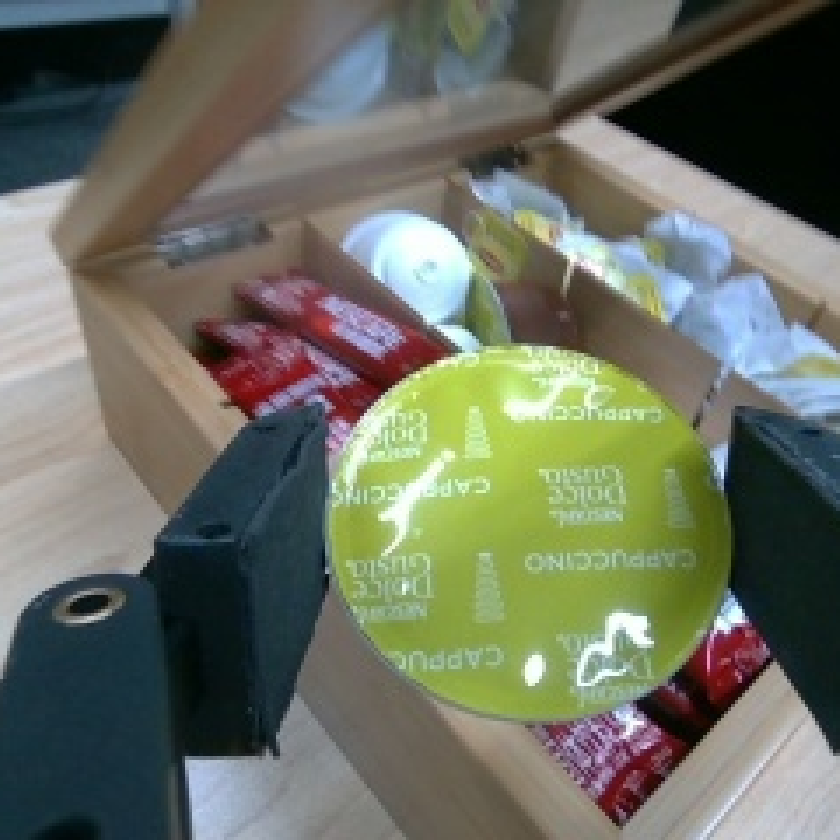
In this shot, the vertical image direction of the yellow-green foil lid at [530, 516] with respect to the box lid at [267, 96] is down.
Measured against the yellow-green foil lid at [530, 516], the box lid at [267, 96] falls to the left in the image.
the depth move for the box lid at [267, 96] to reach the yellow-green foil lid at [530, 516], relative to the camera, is closer
